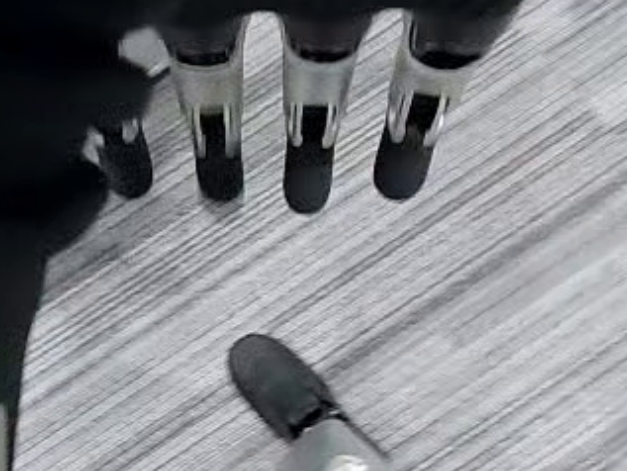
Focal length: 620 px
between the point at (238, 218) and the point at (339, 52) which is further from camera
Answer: the point at (238, 218)
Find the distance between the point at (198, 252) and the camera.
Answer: 59.2 centimeters
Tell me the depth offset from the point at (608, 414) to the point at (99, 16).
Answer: -48.7 centimeters
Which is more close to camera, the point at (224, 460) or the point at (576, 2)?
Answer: the point at (224, 460)
